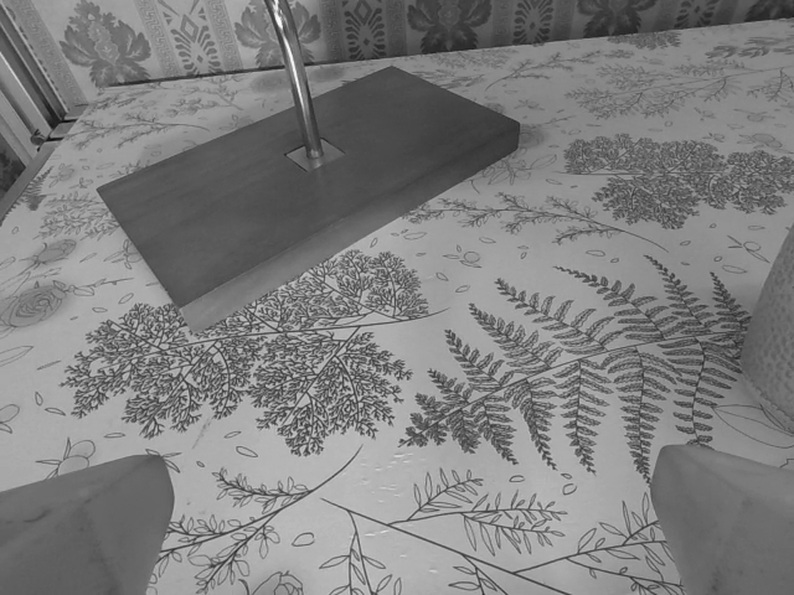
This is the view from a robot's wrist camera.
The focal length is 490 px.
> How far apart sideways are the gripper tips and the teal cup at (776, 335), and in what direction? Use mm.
right 119
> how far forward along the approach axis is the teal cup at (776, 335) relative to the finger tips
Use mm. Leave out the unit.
65
